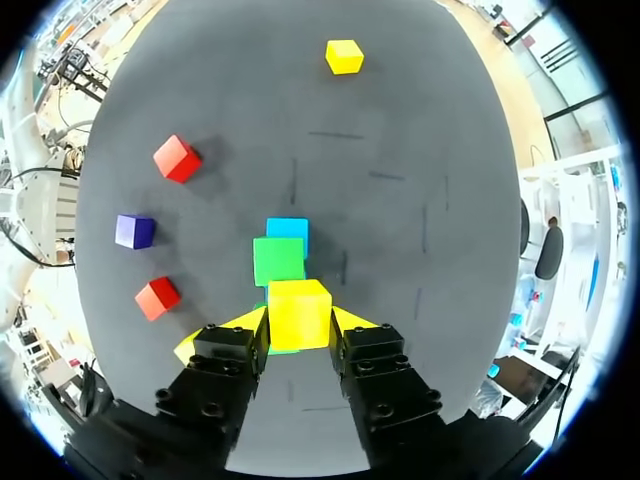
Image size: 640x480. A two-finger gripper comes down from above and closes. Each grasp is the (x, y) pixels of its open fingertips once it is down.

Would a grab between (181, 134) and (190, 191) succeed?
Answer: Yes

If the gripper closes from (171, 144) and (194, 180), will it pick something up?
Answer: Yes

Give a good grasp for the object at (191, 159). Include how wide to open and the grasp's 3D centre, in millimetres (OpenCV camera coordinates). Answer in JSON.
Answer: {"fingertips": [[164, 180], [201, 142]], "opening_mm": 53, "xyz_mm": [-119, -68, 169]}

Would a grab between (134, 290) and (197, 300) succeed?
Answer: Yes

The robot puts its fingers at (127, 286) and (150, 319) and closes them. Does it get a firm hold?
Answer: No

